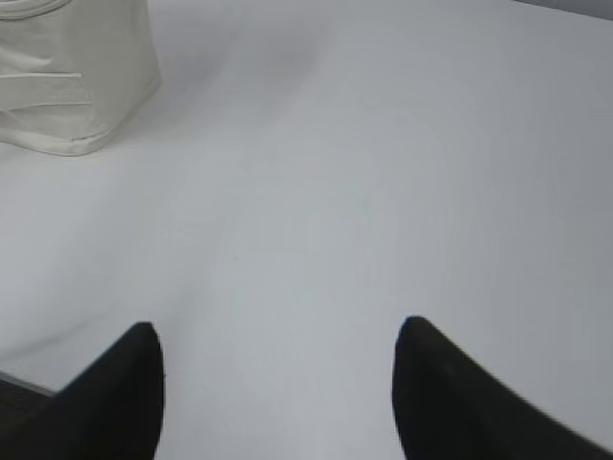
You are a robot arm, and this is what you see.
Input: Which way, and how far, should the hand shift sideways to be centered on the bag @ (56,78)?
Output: left 152 mm
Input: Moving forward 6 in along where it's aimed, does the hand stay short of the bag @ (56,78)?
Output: yes
